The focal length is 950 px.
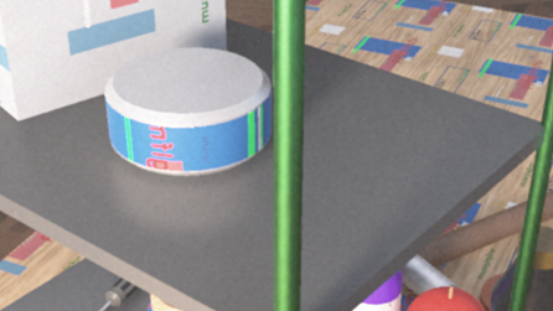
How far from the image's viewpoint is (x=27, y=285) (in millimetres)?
809

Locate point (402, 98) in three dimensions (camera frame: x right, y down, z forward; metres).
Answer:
(0.073, -0.033, 0.550)

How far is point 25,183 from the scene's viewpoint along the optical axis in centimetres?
47.0

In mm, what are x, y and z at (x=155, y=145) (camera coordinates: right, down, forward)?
(-59, -5, 465)

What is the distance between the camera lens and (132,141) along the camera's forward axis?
472 millimetres

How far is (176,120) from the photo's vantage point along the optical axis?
0.458 m

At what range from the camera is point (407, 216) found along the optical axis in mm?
445

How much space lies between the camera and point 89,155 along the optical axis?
0.493 meters

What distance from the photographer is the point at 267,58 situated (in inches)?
23.45

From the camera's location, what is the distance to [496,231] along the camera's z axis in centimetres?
84.3

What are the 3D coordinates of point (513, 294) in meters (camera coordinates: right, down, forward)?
(0.147, 0.086, 0.581)

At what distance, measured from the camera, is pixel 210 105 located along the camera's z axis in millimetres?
466
